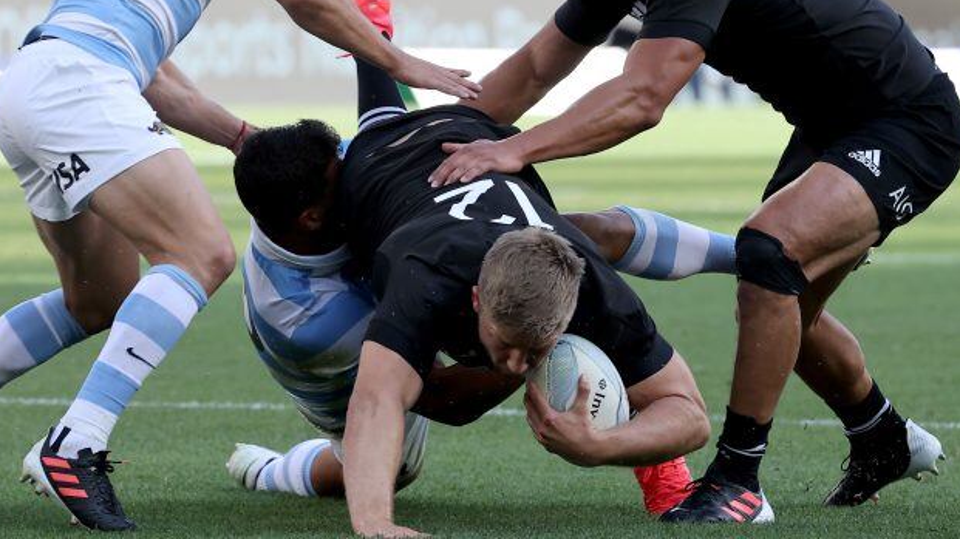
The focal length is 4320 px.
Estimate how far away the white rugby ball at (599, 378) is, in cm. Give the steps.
Edge pixels: (542, 361), (629, 419)
Physical span ≈ 26.3 cm
Span in pixels = √((629 − 542)² + (419 − 361)²) = 105 px
Depth = focal length × physical span / span in pixels = 4320 × 26.3 / 105 = 1082.1 cm
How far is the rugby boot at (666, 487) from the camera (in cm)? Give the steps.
Edge pixels: (641, 494), (692, 478)
Physical span ≈ 14.8 cm
Span in pixels = √((692 − 641)² + (494 − 478)²) = 53 px
Depth = focal length × physical span / span in pixels = 4320 × 14.8 / 53 = 1206.3 cm
